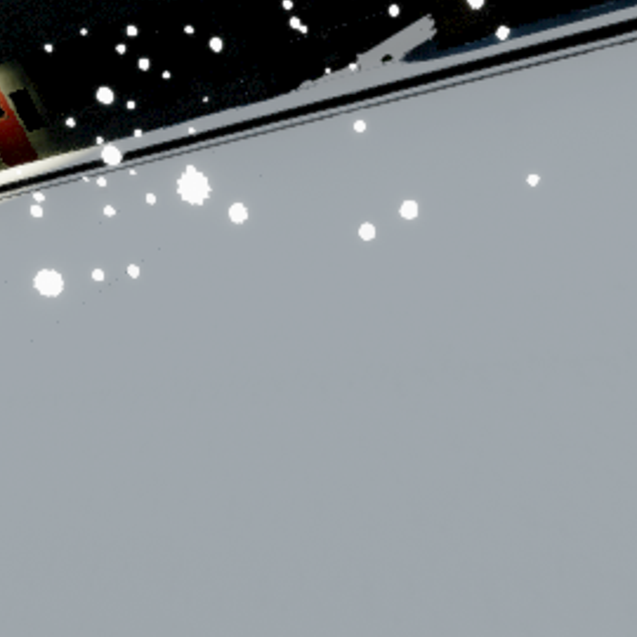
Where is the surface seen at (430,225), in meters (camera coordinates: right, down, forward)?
(1.22, -0.91, 8.23)

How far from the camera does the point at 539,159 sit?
900 cm

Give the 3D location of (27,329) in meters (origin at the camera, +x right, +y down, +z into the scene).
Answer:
(-3.47, 0.25, 10.01)

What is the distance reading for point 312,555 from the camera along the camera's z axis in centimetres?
391

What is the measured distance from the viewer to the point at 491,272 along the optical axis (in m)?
6.54

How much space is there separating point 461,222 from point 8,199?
54.3 feet

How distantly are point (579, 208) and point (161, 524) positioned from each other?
15.7 feet

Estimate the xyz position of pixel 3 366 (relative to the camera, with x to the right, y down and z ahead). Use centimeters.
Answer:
(-338, 63, 894)

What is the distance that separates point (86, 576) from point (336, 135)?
11.1 metres

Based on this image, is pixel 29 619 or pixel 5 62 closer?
pixel 29 619

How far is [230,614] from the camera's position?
3725 millimetres

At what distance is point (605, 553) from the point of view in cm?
314

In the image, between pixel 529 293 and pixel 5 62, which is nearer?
pixel 529 293

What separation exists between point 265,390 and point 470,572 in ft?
9.69

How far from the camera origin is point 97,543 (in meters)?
4.83

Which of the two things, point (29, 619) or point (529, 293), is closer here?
point (29, 619)

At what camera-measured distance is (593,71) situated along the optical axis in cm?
1205

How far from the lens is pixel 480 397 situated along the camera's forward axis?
15.6ft

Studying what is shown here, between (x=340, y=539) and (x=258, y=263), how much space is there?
553 centimetres

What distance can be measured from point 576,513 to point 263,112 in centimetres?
1536

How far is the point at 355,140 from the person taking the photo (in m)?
13.5

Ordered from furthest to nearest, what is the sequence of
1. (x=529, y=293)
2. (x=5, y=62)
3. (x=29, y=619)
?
1. (x=5, y=62)
2. (x=529, y=293)
3. (x=29, y=619)

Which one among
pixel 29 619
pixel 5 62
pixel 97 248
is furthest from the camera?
pixel 5 62
